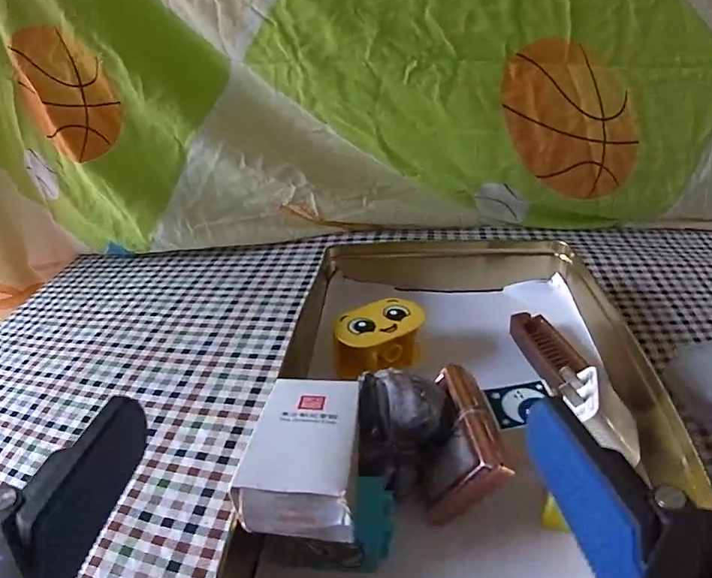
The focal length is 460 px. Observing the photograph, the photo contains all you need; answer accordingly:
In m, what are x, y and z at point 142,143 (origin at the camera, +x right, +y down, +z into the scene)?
(-0.218, -0.148, 0.416)

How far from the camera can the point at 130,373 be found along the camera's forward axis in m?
0.311

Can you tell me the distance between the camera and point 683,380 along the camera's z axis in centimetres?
23.6

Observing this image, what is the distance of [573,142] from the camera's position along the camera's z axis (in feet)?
1.293

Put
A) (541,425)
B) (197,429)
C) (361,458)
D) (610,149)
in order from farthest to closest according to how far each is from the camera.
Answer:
1. (610,149)
2. (197,429)
3. (361,458)
4. (541,425)

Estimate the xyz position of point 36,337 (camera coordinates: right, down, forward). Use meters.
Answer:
(-0.302, 0.050, 0.358)

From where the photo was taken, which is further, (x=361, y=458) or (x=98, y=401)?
(x=98, y=401)

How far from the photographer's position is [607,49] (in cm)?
34.6

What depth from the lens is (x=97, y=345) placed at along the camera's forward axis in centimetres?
34.4

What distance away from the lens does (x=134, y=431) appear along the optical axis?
9.5cm

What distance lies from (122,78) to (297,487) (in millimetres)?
420

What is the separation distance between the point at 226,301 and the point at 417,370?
192 mm

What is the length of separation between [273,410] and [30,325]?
1.134 ft

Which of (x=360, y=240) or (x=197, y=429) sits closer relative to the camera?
(x=197, y=429)

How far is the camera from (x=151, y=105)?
39.8cm

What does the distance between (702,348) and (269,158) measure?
41.5cm

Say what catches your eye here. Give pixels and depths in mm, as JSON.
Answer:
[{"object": "yellow smiley block", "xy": [378, 338], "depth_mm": 276}, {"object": "teal brick", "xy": [375, 515], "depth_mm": 169}, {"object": "gold metal tin", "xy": [667, 422], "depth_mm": 183}, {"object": "white box", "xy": [302, 450], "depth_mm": 164}, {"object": "brown comb-like bar", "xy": [547, 353], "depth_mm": 274}]

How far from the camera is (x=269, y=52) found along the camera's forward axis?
1.233 ft
